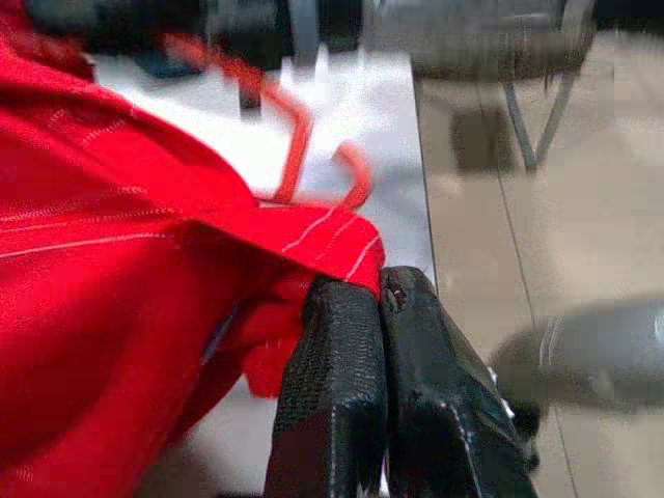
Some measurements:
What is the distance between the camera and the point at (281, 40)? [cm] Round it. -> 18 cm from the camera.
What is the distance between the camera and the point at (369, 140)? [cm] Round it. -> 33 cm from the camera.
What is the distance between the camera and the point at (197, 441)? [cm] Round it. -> 21 cm from the camera.
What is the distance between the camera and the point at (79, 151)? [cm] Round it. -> 12 cm from the camera.
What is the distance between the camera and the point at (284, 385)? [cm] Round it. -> 6 cm from the camera.
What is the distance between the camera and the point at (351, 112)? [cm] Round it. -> 36 cm from the camera.
